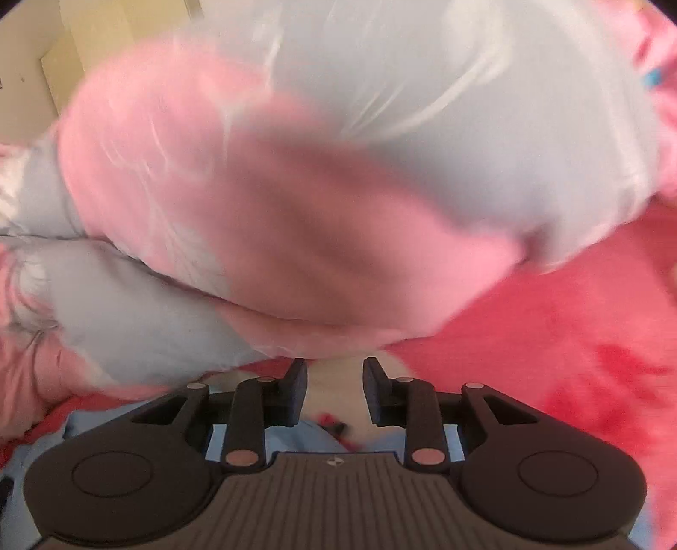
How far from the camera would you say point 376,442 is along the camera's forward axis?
0.515 ft

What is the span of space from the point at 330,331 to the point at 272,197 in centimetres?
9.4

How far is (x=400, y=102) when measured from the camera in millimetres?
114

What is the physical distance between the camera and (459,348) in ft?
0.65

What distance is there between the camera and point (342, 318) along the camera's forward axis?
0.19 metres

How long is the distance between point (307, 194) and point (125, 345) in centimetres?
15.4

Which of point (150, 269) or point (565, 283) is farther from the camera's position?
point (565, 283)

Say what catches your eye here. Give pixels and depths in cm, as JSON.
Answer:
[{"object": "blue garment", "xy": [313, 437], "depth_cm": 16.8}]

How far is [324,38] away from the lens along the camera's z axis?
0.352 ft

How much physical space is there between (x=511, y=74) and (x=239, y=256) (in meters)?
0.17

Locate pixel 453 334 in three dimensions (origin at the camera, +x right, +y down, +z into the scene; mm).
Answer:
(79, 40, 208)

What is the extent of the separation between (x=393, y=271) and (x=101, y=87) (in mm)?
219

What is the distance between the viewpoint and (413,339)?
8.35 inches

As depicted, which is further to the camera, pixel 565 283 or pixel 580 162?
pixel 565 283

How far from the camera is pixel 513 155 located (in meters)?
0.13

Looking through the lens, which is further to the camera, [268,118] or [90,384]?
[90,384]

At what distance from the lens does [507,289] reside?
223 millimetres

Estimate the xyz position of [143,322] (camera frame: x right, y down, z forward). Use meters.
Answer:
(-0.120, 0.028, 0.170)
